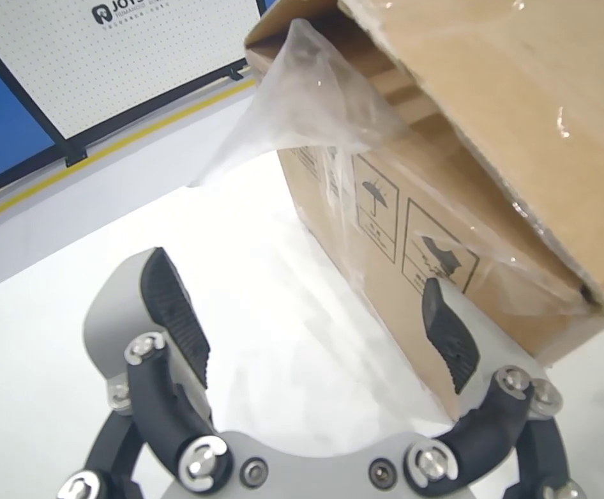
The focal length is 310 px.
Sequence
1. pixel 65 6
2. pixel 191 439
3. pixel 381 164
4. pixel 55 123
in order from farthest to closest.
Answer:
pixel 55 123 > pixel 65 6 > pixel 381 164 > pixel 191 439

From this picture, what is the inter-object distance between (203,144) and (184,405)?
186.2 cm

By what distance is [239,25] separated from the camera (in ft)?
6.463

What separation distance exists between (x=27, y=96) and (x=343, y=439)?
231.6 cm

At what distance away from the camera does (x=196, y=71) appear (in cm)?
201.6

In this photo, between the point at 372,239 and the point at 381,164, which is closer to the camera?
the point at 381,164

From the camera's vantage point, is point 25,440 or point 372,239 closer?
point 372,239

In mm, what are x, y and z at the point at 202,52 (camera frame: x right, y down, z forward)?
(-637, -1255, 1966)

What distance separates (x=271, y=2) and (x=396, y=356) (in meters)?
2.451

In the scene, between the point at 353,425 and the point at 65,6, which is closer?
the point at 353,425

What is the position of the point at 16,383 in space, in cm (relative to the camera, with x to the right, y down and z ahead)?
(-26.8, 12.5, 27.7)

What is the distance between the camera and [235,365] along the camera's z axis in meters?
0.243

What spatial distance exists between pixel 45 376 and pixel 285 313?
9.13 inches

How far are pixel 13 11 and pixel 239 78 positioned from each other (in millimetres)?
1204

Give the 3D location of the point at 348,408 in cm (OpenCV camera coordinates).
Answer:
(3.2, 11.0, 20.5)

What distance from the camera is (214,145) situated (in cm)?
172.0

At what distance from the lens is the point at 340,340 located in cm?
23.5

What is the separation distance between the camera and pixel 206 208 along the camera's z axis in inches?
14.41

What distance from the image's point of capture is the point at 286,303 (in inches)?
10.49

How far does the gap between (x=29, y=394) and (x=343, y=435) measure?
0.931 ft

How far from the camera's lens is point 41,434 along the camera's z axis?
241 millimetres

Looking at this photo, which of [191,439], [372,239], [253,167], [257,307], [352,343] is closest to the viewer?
[191,439]

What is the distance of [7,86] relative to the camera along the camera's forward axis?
1.575m
